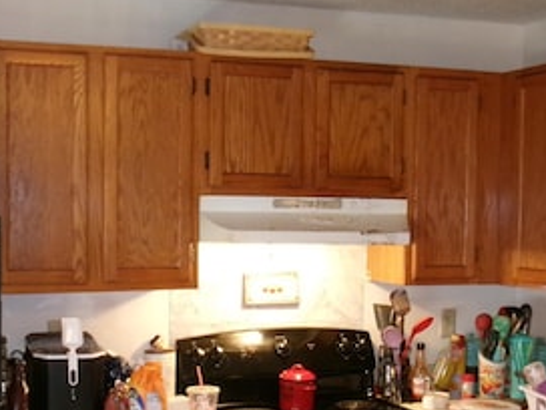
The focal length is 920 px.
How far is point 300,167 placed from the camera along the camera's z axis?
3182mm

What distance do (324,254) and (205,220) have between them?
68 cm

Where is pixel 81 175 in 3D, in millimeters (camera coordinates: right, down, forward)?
(-611, -91, 2913)

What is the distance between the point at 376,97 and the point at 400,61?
43 centimetres

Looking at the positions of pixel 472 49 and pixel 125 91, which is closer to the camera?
pixel 125 91

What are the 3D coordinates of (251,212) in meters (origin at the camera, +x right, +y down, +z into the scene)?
(-0.07, 0.03, 3.08)

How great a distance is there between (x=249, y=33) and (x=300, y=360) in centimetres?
122

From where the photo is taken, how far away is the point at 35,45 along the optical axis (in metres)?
2.86

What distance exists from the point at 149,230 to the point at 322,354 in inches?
35.7

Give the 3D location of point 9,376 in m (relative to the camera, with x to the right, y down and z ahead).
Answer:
(-0.79, 0.51, 2.69)

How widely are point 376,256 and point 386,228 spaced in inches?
11.8

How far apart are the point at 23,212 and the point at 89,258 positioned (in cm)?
25

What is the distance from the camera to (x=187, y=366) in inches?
128

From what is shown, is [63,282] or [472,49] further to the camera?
[472,49]

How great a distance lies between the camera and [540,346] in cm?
360

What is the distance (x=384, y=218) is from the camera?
3.27m

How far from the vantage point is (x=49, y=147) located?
2.88m

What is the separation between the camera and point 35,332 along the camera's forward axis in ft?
10.1

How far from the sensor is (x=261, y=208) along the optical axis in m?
3.09

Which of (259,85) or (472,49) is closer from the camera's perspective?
(259,85)

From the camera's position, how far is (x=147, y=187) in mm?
2993
